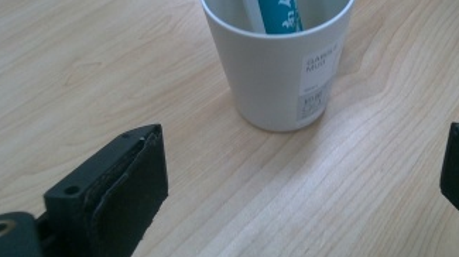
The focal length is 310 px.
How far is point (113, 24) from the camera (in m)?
0.276
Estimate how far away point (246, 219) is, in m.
0.185
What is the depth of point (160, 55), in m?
0.254
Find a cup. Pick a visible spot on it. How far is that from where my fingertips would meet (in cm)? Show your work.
Where the fingertips would meet: at (296, 139), depth ≈ 11.4 cm
Cup: at (278, 67), depth ≈ 14.5 cm
Ahead = object depth - fingertip depth = 14.5 - 11.4 = 3.1 cm
Right of the fingertips ≈ -0.5 cm
Down from the fingertips ≈ -3.2 cm
Straight-line distance = √(ahead² + right² + down²) = √(3.1² + (-0.5)² + (-3.2)²) = 4.5 cm
